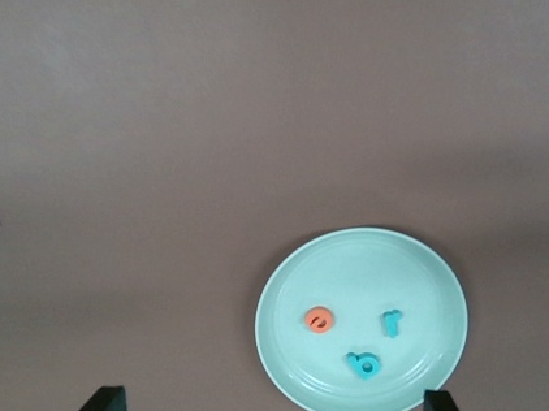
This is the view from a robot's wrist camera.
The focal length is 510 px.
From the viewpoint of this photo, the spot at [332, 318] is 47 centimeters away.
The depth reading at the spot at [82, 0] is 44 centimeters.
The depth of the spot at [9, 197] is 48 centimeters.
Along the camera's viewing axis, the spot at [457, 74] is 43 centimeters out.
